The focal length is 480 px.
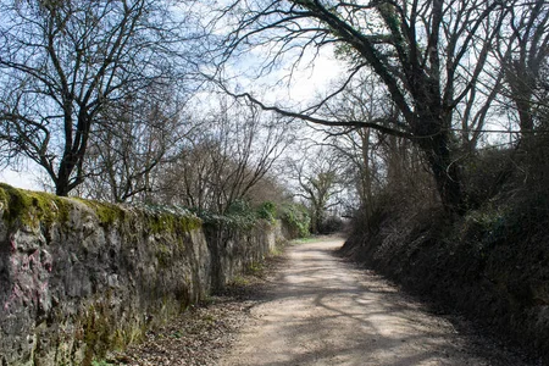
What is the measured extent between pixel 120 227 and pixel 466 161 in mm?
8225

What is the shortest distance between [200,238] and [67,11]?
599 centimetres

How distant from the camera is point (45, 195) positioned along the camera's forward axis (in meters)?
4.55

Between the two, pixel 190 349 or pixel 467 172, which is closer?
pixel 190 349

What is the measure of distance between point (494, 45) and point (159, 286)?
6.63 meters

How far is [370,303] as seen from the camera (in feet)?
31.3

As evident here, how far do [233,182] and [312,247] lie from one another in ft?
62.1

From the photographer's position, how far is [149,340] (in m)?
6.74

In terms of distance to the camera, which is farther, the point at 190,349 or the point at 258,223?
the point at 258,223

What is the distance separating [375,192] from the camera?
2485 cm

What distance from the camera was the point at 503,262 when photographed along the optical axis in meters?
7.80

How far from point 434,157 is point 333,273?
5.42m

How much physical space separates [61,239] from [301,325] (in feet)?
14.1

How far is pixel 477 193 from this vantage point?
37.4 ft

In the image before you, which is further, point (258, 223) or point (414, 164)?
point (258, 223)

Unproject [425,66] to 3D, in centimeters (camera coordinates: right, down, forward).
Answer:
(377, -291, 1203)

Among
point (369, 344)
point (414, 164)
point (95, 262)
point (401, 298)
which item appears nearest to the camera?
point (95, 262)

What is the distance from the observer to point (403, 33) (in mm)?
12771

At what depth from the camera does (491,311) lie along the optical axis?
25.2 ft

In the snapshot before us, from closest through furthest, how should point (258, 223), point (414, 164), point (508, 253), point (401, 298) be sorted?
point (508, 253), point (401, 298), point (414, 164), point (258, 223)

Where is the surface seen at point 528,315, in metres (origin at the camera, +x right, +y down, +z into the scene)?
(3.39, 1.76, 6.50)

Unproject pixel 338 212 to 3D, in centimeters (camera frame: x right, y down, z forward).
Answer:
(749, 349, 5656)

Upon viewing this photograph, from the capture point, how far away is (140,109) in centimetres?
909
